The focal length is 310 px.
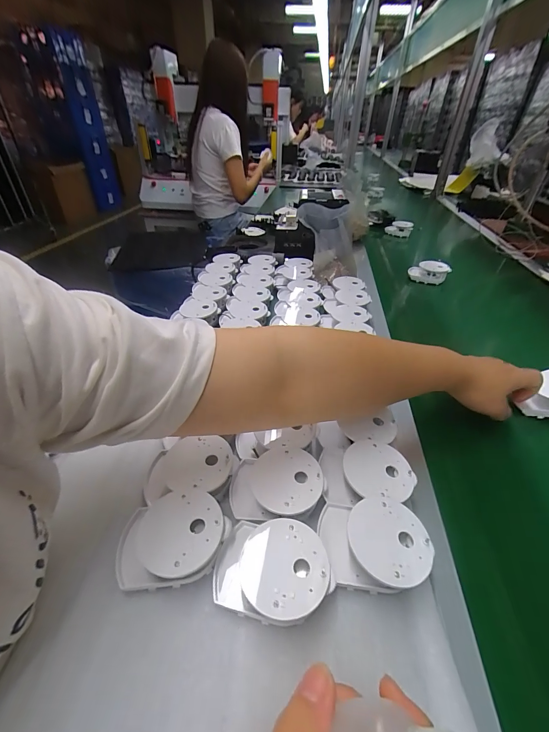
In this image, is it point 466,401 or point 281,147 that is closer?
point 466,401

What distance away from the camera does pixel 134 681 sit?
0.647 ft

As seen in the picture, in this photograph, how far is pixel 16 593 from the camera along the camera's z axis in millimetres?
185

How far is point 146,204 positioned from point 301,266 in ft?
6.08

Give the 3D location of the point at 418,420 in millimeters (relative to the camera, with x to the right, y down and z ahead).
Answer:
(199, 76, 429)

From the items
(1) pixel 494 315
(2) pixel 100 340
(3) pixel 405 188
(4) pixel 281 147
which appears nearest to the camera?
(2) pixel 100 340

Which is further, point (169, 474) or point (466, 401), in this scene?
point (466, 401)

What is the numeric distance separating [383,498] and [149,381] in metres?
0.21

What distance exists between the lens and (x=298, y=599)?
0.680 ft

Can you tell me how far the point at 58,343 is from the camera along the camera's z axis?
6.62 inches

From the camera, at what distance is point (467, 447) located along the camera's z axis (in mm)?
433

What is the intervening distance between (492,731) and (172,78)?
9.367ft

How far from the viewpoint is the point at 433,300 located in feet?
4.15

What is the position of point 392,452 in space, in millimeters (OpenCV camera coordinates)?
(115, 84, 303)

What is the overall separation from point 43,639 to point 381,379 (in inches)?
12.16

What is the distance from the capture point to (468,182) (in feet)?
4.89

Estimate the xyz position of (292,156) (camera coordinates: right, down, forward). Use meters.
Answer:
(0.118, -1.360, 2.013)

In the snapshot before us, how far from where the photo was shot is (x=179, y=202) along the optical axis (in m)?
1.95

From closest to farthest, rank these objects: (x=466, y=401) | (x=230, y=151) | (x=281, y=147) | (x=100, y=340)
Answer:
(x=100, y=340)
(x=466, y=401)
(x=230, y=151)
(x=281, y=147)

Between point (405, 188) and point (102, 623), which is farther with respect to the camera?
point (405, 188)

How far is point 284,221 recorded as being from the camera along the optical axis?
0.82m

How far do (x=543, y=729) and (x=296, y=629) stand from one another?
0.38 meters

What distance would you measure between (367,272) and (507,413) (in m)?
0.66
